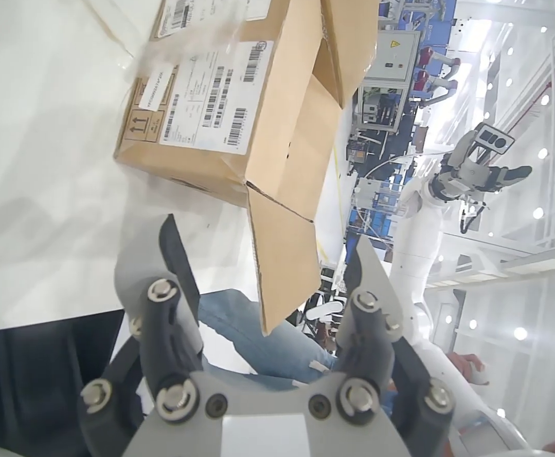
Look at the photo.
The depth of the box seen at (x=229, y=96) is 21 cm.
The Euclidean distance from point (x=45, y=155) to the box seen at (x=229, y=96) measures 17 cm.
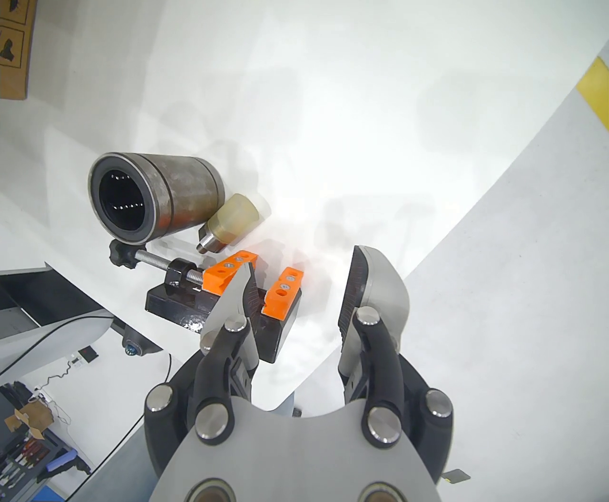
The depth of the steel sleeve seen at (x=156, y=196) is 12 cm.
The Euclidean distance from point (x=556, y=128) to the capped fitting seen at (x=231, y=220) measures 88 cm.
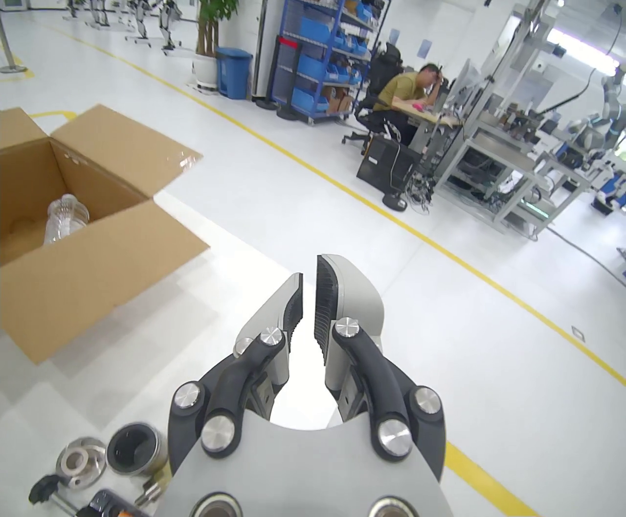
The depth of the box wall seen at (x=74, y=274) is 25 cm.
The Euclidean distance from the cylinder seen at (x=132, y=447) to the box wall seen at (x=74, y=274) measures 20 cm.
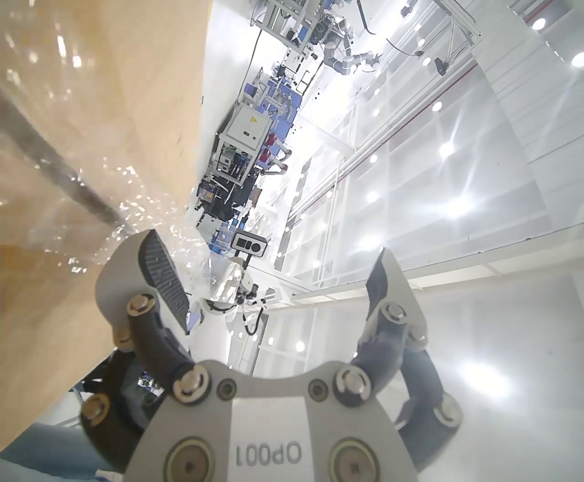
The depth of point (x=244, y=115) is 453 cm.
The Euclidean distance from point (x=250, y=86) to point (x=279, y=16) measures 225 cm.
